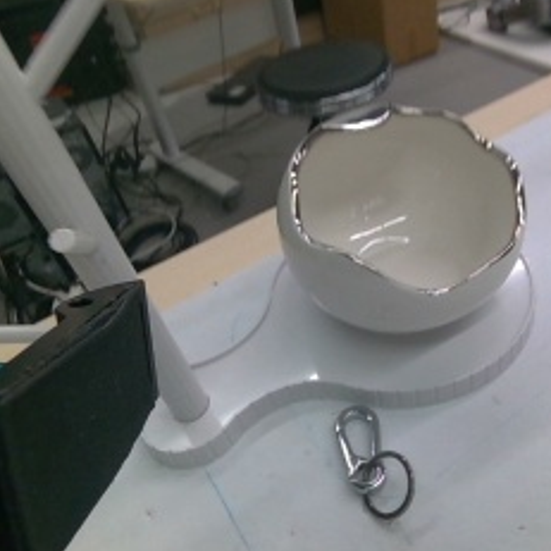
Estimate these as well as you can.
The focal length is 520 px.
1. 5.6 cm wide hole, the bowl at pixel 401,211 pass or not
No
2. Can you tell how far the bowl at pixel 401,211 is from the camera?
Roughly 33.0 cm
